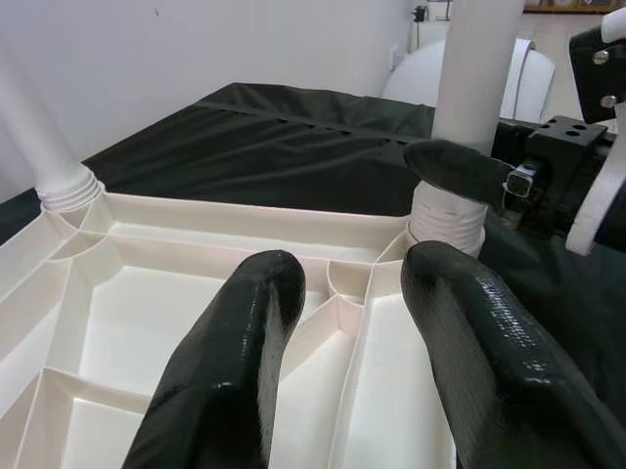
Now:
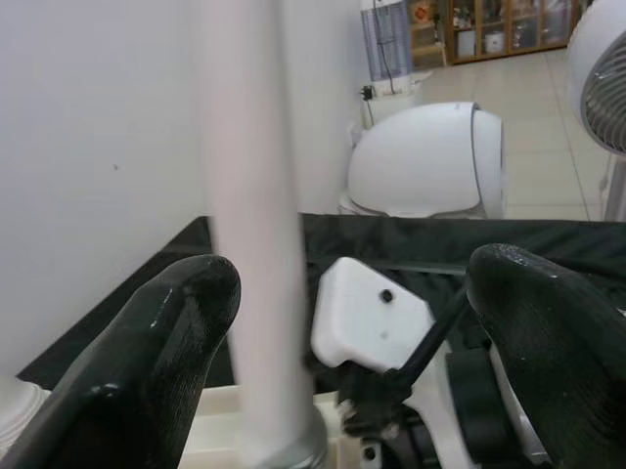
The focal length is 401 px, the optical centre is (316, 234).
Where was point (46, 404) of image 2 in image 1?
on the gripper
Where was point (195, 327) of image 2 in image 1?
on the gripper
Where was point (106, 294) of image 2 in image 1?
[137, 133]
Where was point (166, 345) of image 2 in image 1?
on the gripper
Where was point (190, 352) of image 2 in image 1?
on the gripper
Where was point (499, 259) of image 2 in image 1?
on the gripper
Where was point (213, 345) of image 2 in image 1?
on the gripper
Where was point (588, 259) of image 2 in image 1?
hidden
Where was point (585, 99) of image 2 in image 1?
out of view
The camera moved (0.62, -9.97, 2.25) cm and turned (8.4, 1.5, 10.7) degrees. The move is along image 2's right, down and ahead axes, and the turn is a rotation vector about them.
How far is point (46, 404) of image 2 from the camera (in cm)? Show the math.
Same point in image 1: it moves with the camera, so can't triangulate
Estimated depth ≈ 5.8 cm
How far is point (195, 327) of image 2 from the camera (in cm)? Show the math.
Same point in image 1: it moves with the camera, so can't triangulate
Estimated depth ≈ 7.5 cm
